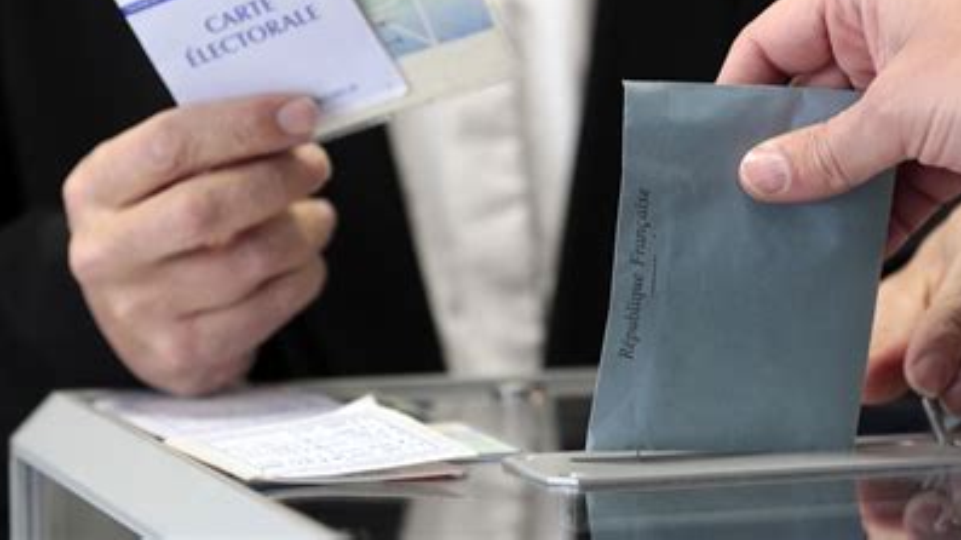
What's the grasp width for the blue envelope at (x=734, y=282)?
about 89 mm

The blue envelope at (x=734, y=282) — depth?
about 1019 mm

